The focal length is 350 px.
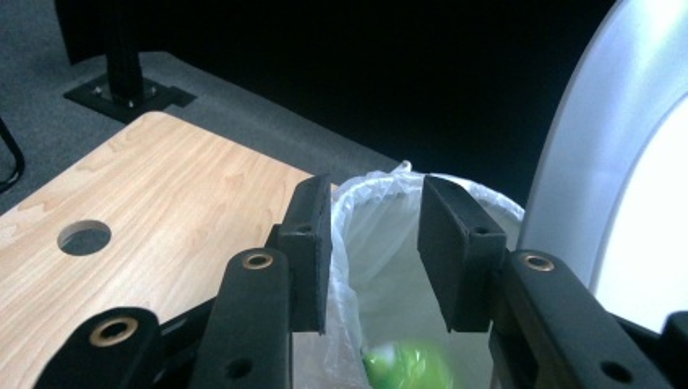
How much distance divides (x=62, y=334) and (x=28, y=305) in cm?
4.7

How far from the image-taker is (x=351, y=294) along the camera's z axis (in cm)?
18.9

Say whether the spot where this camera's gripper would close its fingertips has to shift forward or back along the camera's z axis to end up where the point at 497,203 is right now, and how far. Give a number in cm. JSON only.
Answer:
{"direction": "forward", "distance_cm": 14.9}

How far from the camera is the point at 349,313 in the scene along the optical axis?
18.0 cm

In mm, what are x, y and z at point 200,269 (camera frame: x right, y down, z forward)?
(-170, 89, 416)

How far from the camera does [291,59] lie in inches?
59.50

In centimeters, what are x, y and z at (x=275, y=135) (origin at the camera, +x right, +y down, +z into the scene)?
(-30.9, -26.7, 157.5)

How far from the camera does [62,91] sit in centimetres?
143.1

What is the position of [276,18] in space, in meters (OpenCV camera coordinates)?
(-0.274, -0.717, 1.424)

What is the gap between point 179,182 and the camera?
0.493 meters

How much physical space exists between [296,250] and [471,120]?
4.767 ft

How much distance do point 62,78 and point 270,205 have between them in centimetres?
154.2

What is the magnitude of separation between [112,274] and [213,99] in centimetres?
138.9

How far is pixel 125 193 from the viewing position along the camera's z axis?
17.83 inches

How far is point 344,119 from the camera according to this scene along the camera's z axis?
1.601 m

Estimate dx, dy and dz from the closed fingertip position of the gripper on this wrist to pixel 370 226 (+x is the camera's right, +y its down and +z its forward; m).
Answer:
(0.011, 0.016, 0.154)

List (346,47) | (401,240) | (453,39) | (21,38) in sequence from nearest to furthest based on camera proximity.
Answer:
(401,240) → (453,39) → (346,47) → (21,38)

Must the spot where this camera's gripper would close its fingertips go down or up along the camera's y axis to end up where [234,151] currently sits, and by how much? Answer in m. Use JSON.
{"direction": "up", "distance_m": 0.078}

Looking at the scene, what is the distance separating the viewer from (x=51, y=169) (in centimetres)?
117.4

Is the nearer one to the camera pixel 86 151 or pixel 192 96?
pixel 86 151

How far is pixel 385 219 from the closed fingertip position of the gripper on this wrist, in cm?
15.3

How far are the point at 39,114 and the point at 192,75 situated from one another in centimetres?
62.4

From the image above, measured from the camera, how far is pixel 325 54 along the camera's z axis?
56.91 inches

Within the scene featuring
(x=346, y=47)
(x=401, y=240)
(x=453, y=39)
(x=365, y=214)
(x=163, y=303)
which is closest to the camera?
(x=365, y=214)

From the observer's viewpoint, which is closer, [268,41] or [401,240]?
[401,240]

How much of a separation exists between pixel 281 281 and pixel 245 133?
154.1cm

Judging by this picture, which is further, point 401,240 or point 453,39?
point 453,39
